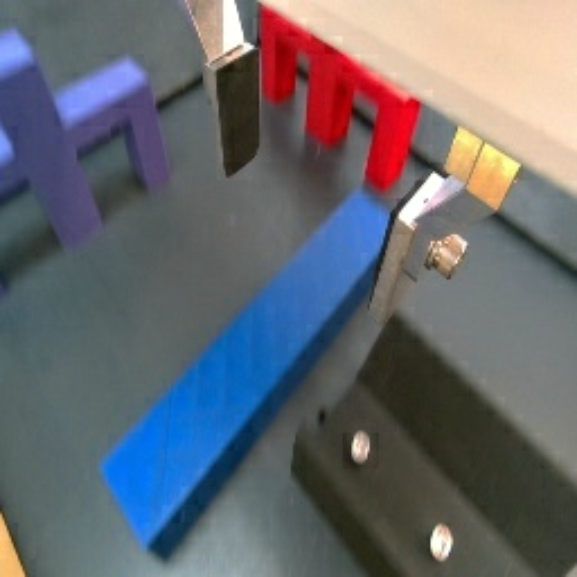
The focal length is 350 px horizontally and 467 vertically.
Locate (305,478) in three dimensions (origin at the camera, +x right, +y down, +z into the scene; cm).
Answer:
(1.2, 7.1, 17.7)

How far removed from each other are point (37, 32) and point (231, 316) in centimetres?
24.3

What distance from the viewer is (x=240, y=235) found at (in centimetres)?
27.5

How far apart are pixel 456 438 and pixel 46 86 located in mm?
276

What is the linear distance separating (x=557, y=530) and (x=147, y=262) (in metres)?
0.27

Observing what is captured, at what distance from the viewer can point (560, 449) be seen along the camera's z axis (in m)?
0.21

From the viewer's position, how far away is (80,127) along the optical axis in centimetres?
22.9

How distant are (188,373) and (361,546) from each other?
10.3 centimetres

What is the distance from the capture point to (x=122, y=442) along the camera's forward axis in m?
0.16

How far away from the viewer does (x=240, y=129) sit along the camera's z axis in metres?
0.14

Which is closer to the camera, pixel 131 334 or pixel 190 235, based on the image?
pixel 131 334

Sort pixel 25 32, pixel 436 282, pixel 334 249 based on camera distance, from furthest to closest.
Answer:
pixel 25 32, pixel 436 282, pixel 334 249

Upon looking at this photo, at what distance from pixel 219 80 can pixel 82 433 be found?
168 millimetres

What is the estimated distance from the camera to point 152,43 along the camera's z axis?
338 mm

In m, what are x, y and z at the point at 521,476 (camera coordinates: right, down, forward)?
(0.118, 0.069, 0.172)

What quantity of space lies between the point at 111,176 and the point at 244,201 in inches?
4.61

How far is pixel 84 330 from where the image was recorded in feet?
0.76

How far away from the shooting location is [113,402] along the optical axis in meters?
0.21

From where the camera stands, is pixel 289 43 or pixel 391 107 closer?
pixel 391 107

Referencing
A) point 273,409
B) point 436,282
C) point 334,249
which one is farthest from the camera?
point 436,282

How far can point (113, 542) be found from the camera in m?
0.18

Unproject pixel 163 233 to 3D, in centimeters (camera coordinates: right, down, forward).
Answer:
(-9.2, -3.4, 27.3)

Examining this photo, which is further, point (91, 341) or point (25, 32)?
point (25, 32)
